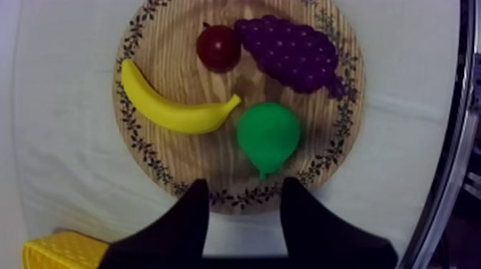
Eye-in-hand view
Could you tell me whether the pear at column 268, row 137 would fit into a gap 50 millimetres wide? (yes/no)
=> No.
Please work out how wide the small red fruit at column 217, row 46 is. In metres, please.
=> 0.050 metres.
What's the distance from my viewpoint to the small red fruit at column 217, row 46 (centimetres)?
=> 29.5 centimetres.
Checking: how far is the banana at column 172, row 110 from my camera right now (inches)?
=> 12.7 inches.
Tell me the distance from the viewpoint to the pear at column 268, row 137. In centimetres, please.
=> 29.5 centimetres.
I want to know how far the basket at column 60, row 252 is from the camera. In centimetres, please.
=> 33.9 centimetres.
